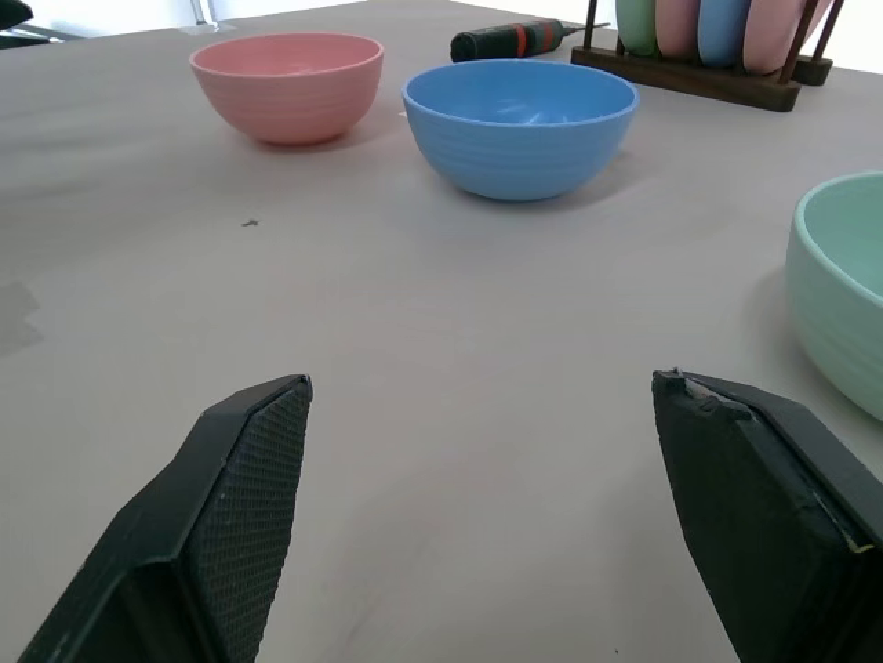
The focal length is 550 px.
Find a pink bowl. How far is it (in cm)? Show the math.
Location: (295, 89)
Endpoints: (203, 89), (375, 89)
Size in the image = 375 − 203 = 172 px
Real size ≈ 10.7 cm
Distance from the camera = focal length × real size / size in the image = 550 × 10.7 / 172 = 34.2 cm
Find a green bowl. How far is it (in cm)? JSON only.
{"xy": [845, 355], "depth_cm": 16.5}
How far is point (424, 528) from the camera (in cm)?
15.0
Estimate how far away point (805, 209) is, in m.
0.194
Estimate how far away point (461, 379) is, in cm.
20.6
